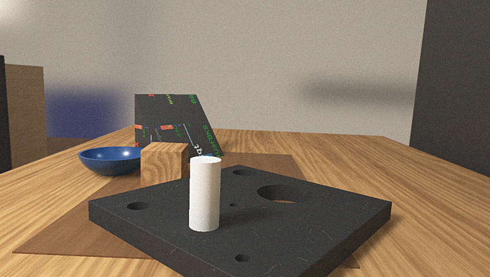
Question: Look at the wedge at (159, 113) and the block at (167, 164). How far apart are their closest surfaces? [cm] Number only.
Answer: 3.6

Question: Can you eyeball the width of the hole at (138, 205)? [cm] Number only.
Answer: 1.8

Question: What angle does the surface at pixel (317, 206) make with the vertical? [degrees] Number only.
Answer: 90

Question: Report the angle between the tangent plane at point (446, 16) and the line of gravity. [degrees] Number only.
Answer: 0

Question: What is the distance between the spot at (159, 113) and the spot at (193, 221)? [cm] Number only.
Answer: 29.0

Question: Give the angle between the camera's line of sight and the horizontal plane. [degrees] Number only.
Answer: 9

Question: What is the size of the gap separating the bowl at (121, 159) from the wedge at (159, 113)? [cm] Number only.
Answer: 1.7

